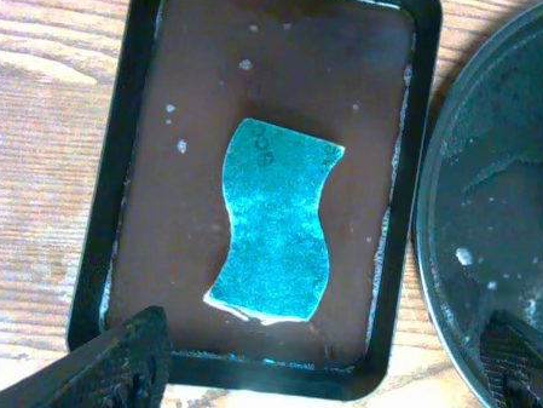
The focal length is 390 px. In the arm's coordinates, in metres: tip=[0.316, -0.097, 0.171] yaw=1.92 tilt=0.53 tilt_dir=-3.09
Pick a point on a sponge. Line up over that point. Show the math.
Sponge: at (269, 287)
Where the gripper would land: (281, 253)
Error right in the image ≈ -0.008 m
Error up in the image ≈ -0.023 m
Image right, in the arm's axes = (cos(yaw), sin(yaw)) = (cos(1.92), sin(1.92)) = (-0.342, 0.940)
Image up, in the arm's axes = (-sin(yaw), cos(yaw)) = (-0.940, -0.342)
Move = error right · image right + error up · image up = -0.008 · (-0.342, 0.940) + (-0.023) · (-0.940, -0.342) = (0.024, 0.000) m
Goal = tip + move = (0.316, -0.097) + (0.024, 0.000) = (0.340, -0.097) m
Length of the move = √(0.024² + 0.000²) = 0.024 m
Lined up before moving (within 0.02 m)? 0.024 ≥ 0.02, so no
